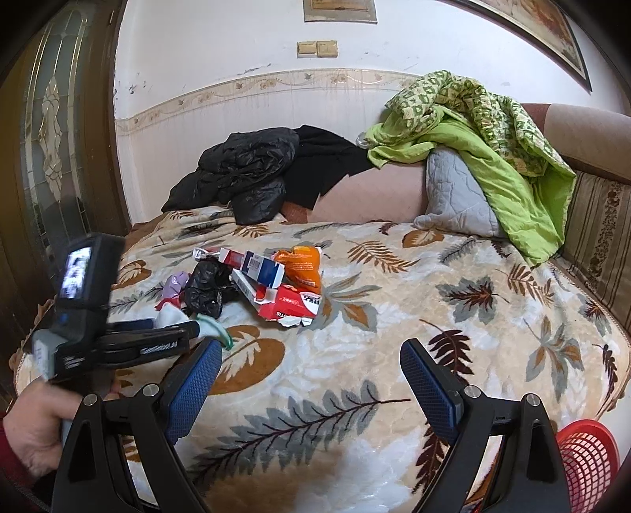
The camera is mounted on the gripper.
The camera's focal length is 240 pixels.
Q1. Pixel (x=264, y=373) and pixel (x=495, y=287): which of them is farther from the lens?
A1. pixel (x=495, y=287)

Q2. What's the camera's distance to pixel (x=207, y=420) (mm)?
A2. 192 mm

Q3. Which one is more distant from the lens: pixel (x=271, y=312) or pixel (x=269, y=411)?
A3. pixel (x=271, y=312)

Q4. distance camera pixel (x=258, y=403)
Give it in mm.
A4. 214 mm

